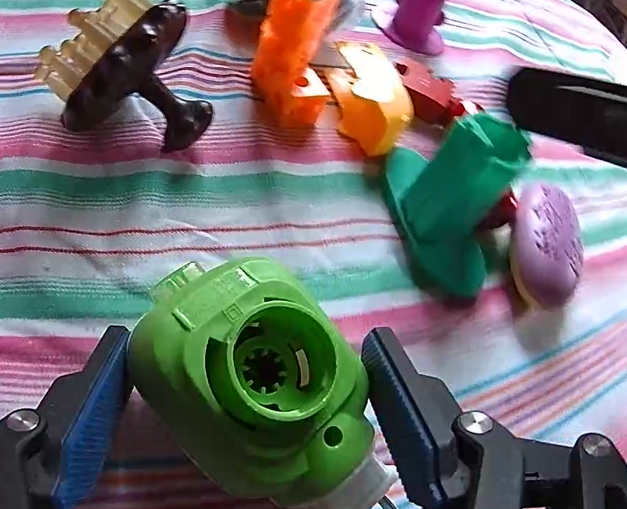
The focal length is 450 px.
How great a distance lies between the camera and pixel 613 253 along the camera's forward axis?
0.773 ft

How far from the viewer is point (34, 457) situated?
0.203 feet

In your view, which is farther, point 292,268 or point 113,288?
point 292,268

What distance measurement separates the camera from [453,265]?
0.179m

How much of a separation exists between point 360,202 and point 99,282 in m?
0.109

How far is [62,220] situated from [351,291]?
106 millimetres

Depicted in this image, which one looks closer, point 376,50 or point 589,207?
point 376,50

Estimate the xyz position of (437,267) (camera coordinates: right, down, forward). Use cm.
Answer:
(5.1, 0.6, 17.8)

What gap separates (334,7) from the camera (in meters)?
0.170

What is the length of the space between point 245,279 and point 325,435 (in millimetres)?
41

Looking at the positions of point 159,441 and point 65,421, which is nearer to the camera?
point 65,421

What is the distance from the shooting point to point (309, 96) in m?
0.184

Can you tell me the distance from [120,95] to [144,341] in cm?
8.7

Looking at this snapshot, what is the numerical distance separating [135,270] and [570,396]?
189 millimetres

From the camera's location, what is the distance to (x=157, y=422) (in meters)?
0.116

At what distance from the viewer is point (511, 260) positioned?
0.605 feet

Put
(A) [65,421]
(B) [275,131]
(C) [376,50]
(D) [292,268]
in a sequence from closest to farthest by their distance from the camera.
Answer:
(A) [65,421] < (D) [292,268] < (B) [275,131] < (C) [376,50]

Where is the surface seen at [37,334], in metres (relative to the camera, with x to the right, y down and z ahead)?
(-0.082, 0.026, 0.114)

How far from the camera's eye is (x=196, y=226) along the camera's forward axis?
0.503ft

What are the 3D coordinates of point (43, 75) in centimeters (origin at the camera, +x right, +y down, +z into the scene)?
(-9.6, -6.4, 12.8)

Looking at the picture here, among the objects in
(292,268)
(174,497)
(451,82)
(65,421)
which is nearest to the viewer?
(65,421)

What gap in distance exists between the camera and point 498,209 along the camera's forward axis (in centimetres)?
18.8

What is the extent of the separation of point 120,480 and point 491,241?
18.0 centimetres
